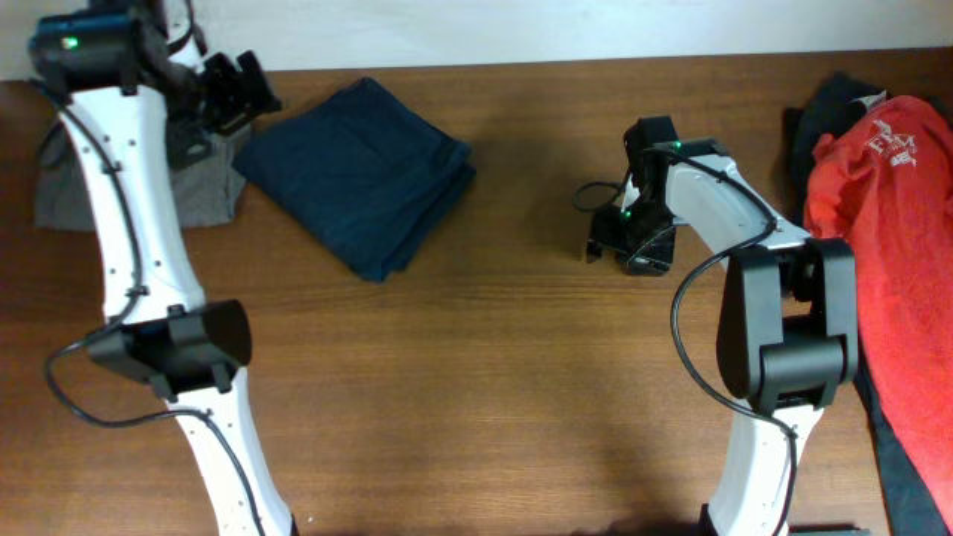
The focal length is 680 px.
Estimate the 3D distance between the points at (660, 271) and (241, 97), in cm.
54.5
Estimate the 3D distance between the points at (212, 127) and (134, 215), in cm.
19.1
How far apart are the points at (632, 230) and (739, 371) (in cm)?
31.1
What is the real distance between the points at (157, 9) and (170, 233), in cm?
21.3
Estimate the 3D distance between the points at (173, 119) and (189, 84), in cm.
3.8
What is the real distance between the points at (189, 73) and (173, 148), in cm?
8.9
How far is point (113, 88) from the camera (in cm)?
50.8
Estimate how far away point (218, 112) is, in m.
0.67
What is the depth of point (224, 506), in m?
0.65
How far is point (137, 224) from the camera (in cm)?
51.7
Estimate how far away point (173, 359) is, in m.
0.58
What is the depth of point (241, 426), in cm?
63.1
